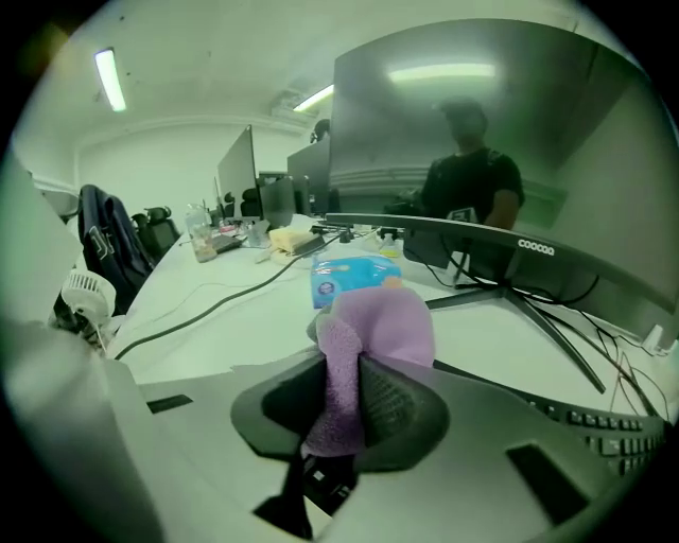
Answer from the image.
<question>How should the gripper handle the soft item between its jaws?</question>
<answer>Grip it gently but securely</answer>
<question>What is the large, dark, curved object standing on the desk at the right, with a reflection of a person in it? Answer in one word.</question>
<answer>Monitor</answer>
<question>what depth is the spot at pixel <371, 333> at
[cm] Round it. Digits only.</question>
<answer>11</answer>
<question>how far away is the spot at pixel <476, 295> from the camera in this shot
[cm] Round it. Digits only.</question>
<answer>20</answer>
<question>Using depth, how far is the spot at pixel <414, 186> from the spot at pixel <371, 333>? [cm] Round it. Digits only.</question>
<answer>19</answer>
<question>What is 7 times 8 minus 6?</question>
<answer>50</answer>
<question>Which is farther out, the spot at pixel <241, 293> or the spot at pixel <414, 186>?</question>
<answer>spot at pixel <241, 293></answer>
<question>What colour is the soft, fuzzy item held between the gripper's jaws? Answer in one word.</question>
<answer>Purple</answer>
